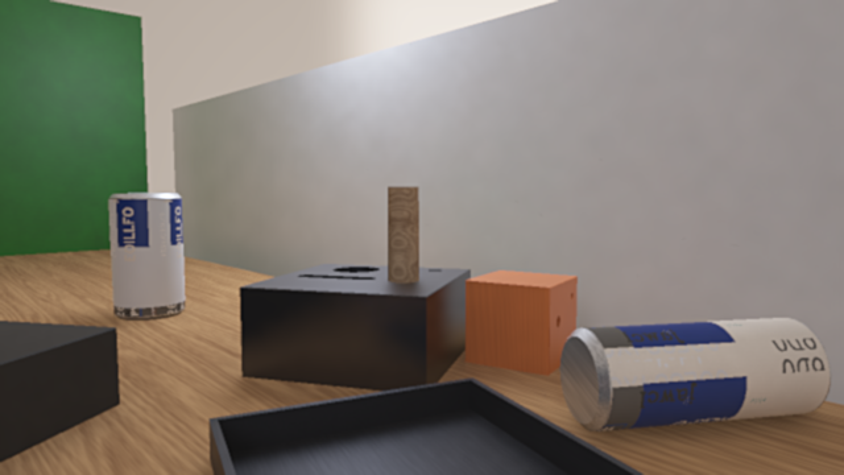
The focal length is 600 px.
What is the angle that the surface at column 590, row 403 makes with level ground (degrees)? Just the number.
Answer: 90
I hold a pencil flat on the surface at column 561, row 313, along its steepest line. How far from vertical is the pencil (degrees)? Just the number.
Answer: 2
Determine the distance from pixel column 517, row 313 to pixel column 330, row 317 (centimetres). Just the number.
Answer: 12.9
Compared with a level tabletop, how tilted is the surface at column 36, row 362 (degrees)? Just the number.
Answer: 90
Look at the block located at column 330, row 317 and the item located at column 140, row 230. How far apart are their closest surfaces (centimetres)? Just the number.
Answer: 17.3
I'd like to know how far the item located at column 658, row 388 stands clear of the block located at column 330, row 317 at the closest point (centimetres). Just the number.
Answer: 8.0
